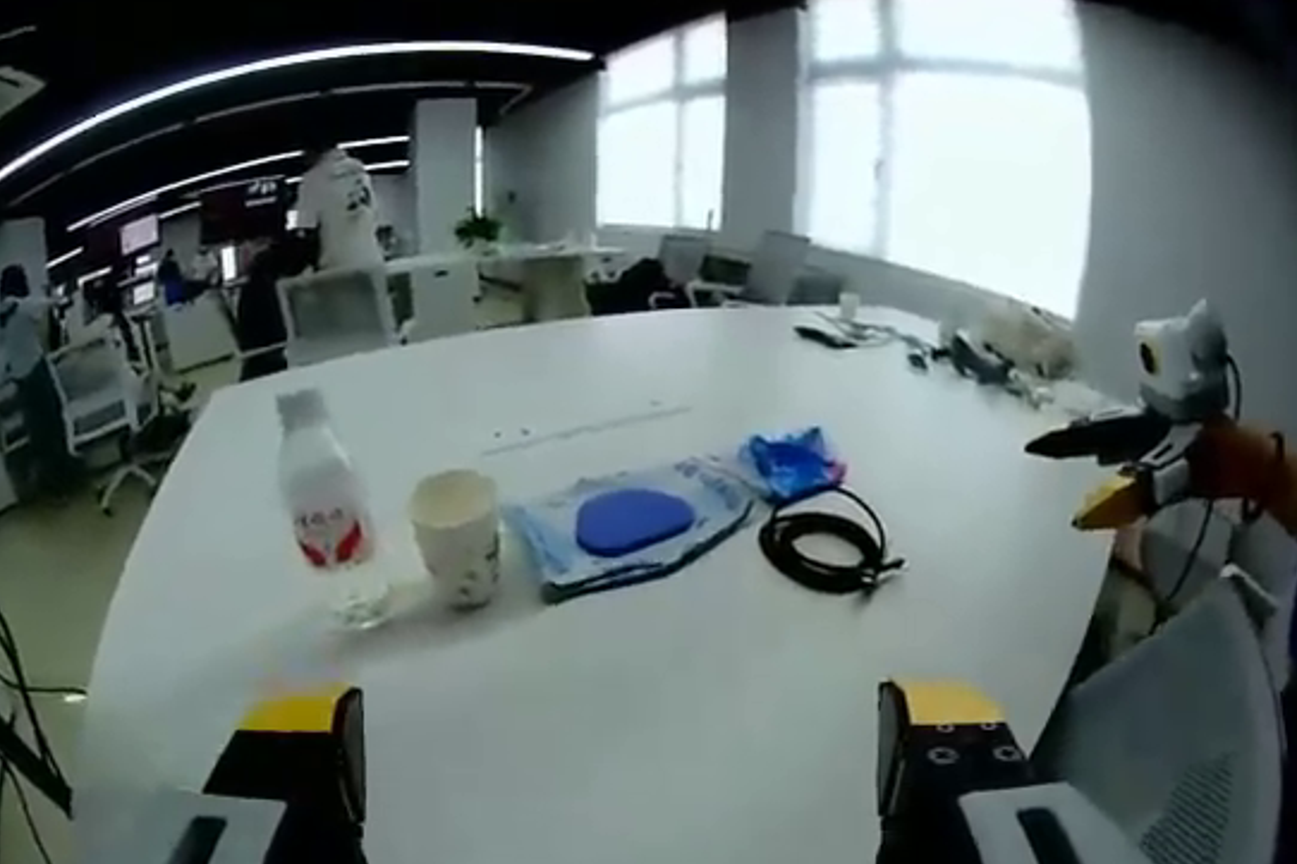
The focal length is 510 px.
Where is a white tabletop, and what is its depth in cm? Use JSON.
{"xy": [628, 750], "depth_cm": 25.6}
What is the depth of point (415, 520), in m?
0.327
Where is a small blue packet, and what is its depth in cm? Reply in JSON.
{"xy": [793, 463], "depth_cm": 52.9}
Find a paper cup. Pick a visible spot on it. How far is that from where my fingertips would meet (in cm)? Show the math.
Where the fingertips would meet: pixel (596, 673), depth ≈ 12.4 cm
Paper cup: pixel (458, 537), depth ≈ 31.2 cm
Ahead = object depth - fingertip depth = 31.2 - 12.4 = 18.8 cm
Right of the fingertips ≈ -9.2 cm
Down from the fingertips ≈ -1.3 cm
Distance = √(ahead² + right² + down²) = √(18.8² + (-9.2)² + (-1.3)²) = 21.0 cm
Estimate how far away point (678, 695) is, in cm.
29.0
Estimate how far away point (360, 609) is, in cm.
31.8
